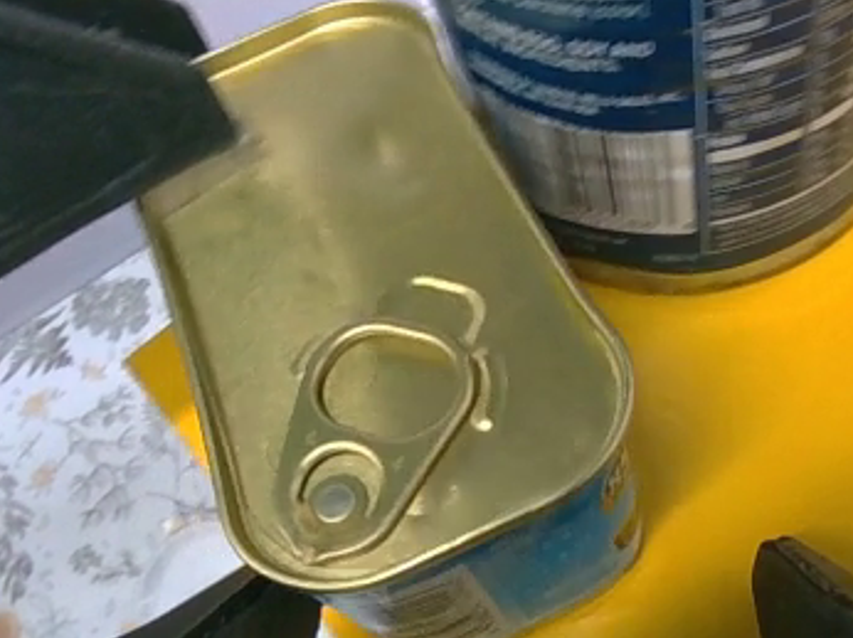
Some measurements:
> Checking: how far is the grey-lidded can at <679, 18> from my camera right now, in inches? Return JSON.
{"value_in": 4.9}
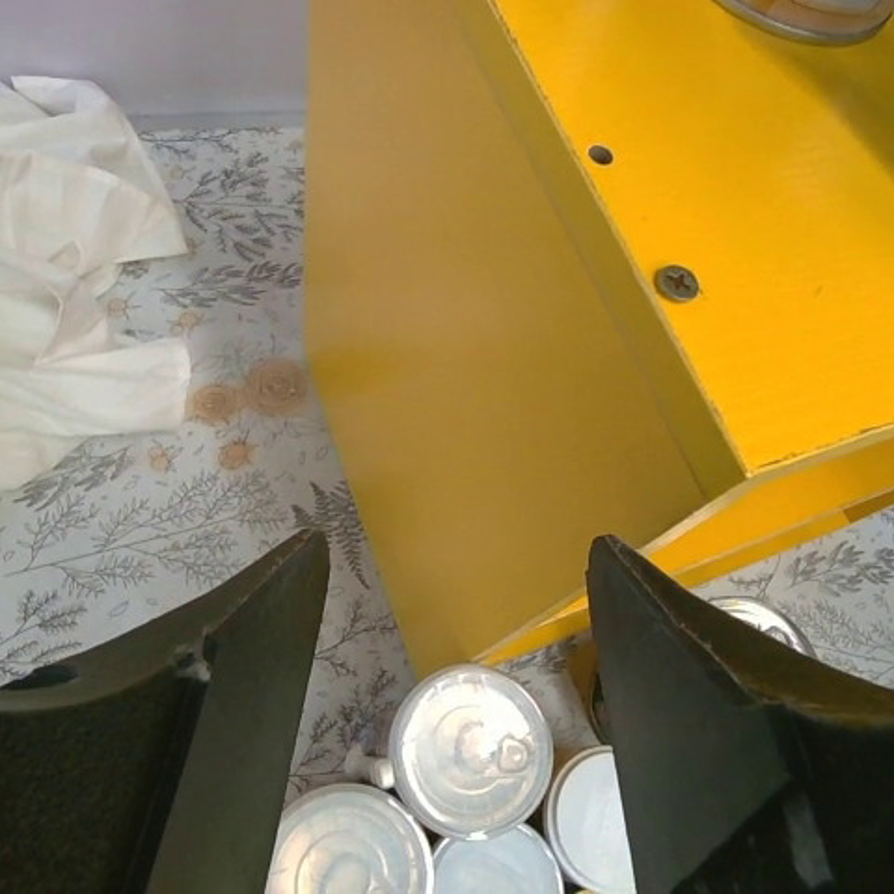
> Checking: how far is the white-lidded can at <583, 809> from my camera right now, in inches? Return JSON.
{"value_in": 13.8}
